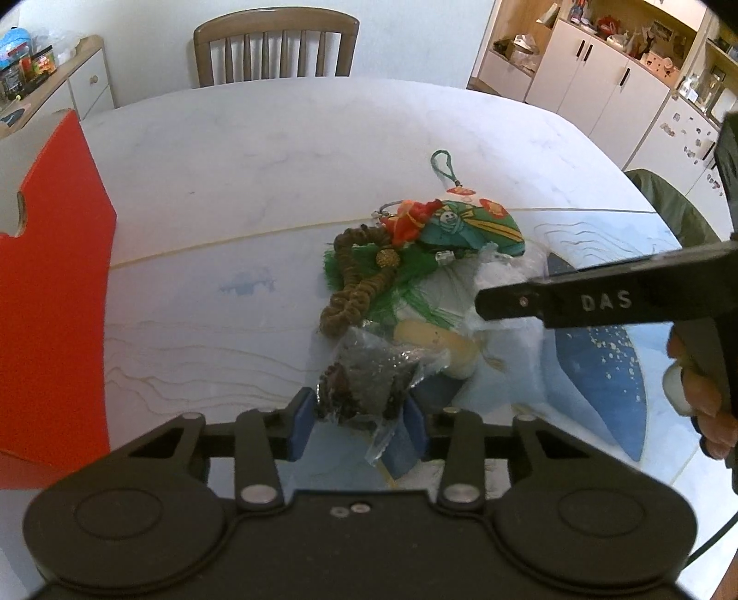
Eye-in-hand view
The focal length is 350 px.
I'd like to know how much farther the spot at (244, 130) is than the spot at (330, 310) from where the camera is. No need to be exact. Tell me briefly.
Something like 0.11 meters.
I'd like to know how much farther the spot at (464, 390) is than the spot at (224, 410) from where the camera is. No need to be exact. Tell me briefly.
Something like 0.03 meters.
I'd like to know how much farther the spot at (570, 97) is than the spot at (162, 333) from where the camera is. No need to be exact. Tell me briefly.
Something like 1.48 meters.
Along the viewing direction, how far away is the spot at (591, 397)? No need to be exact. Tell me briefly.
Approximately 0.20 meters.
Could you tell me how far apart the spot at (162, 333) and the spot at (224, 410) really are? No need to be exact. Tell me briefly.
Best guess: 0.06 meters.
what is distance between the spot at (591, 397) and the spot at (330, 310)
No need to be exact. Tell me briefly.
approx 0.19 meters
So how far is the spot at (244, 130) from the spot at (464, 390)? No need to be exact. Tell me briefly.
Roughly 0.32 meters.
